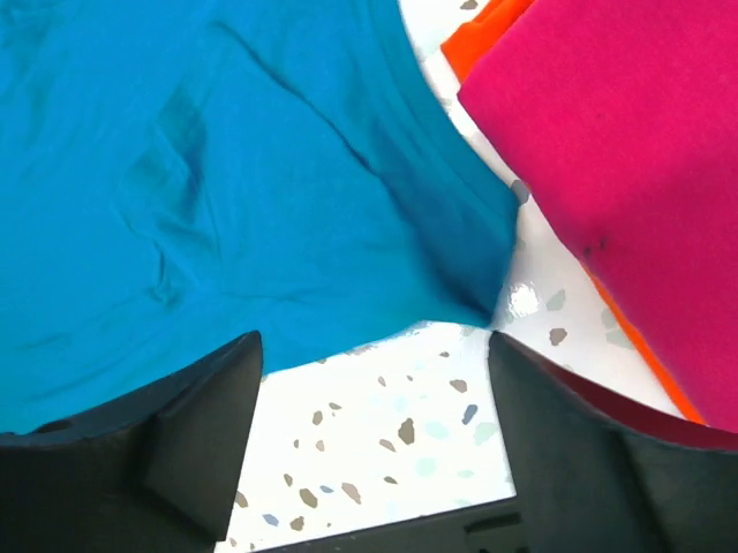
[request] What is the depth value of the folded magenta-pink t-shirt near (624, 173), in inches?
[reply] 7 in
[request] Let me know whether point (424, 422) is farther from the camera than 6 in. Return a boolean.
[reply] true
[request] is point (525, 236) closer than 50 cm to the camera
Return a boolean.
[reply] true
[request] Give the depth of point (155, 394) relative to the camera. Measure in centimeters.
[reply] 9 cm
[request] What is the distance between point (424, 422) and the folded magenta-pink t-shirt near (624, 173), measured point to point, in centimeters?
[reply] 19 cm
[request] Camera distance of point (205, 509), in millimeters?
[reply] 97 mm
